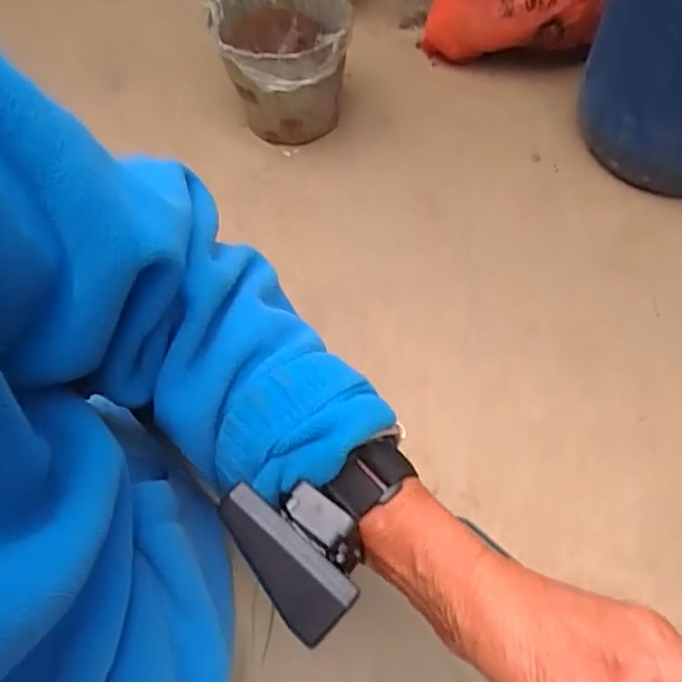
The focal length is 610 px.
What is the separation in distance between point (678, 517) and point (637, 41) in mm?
644

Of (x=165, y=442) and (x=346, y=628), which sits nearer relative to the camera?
(x=165, y=442)

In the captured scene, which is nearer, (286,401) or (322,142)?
(286,401)

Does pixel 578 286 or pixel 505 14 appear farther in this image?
pixel 505 14

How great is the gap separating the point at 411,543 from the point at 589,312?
2.415 ft

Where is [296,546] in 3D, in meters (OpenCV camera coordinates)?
(-0.018, 0.084, 0.246)

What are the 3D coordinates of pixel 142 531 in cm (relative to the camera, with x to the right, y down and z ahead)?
(-9.4, 9.1, 29.3)

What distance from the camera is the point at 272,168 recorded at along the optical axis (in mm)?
1134

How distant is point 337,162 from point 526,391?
1.737ft

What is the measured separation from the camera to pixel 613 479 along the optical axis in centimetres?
79.0

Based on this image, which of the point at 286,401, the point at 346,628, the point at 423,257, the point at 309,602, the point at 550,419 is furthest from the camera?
the point at 423,257

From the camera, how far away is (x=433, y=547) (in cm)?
24.9

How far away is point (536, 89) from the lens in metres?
1.168

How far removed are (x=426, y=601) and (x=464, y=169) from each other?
0.929 metres

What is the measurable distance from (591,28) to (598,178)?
0.954 feet

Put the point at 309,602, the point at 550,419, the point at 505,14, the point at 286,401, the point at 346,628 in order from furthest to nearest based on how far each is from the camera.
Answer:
the point at 505,14
the point at 550,419
the point at 346,628
the point at 286,401
the point at 309,602

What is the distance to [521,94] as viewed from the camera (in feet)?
3.895

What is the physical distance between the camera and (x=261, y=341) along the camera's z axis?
0.945ft

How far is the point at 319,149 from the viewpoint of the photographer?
1121mm

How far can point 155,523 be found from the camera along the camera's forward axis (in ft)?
0.989

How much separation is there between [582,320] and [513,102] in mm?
537

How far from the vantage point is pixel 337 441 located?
0.847 ft

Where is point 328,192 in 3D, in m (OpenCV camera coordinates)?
(-0.020, -0.248, 1.044)
